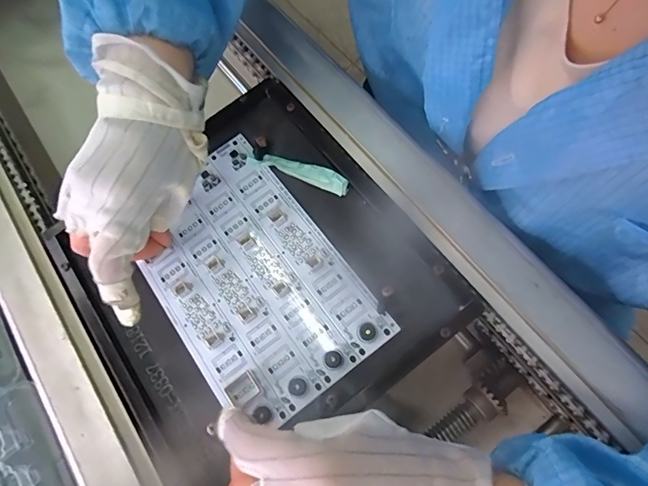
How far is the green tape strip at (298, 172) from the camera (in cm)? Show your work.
Edge pixels: (247, 155), (347, 191)
Physical size ≈ 8.5 cm
Apparent size = √((347 − 247)² + (191 − 155)²) = 106 px
Focal length ≈ 410 px
Depth = focal length × physical size ÷ apparent size = 410 × 8.5 ÷ 106 = 32.9 cm
